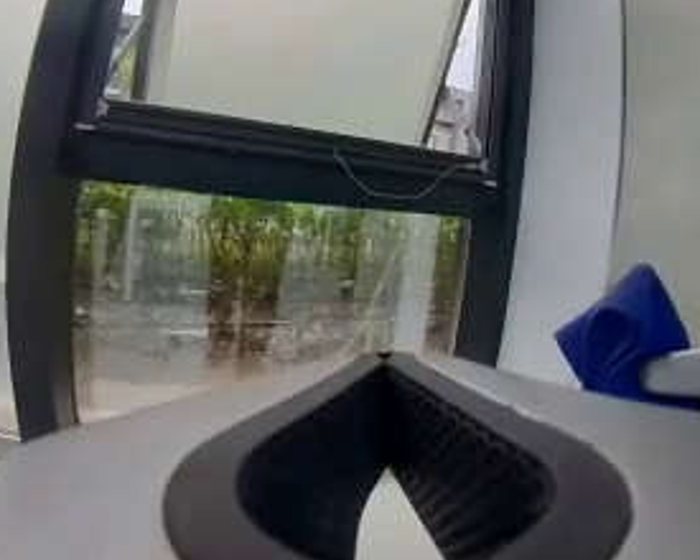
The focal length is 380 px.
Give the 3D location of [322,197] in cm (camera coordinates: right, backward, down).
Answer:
(-5.4, -70.9, -15.2)

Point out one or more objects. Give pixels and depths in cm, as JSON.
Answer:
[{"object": "cloth", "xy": [619, 332], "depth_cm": 22.1}]

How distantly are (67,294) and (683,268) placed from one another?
1.05m

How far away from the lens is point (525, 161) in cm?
79.4

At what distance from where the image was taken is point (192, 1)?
0.70 metres

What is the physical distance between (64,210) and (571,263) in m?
0.94

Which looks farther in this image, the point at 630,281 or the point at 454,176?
the point at 454,176

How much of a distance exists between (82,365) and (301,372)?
0.98m

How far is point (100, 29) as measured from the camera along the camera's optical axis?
0.49 meters

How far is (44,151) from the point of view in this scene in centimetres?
49.9

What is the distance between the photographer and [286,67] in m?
0.82

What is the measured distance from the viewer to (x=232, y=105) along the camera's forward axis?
833mm

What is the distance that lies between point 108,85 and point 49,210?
8.88 inches

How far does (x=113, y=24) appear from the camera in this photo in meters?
0.49

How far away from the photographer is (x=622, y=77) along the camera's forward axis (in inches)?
20.95

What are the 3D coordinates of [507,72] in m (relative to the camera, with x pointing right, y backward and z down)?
(0.368, -0.754, -0.471)

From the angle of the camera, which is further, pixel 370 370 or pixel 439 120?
pixel 439 120

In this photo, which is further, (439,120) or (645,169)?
(439,120)
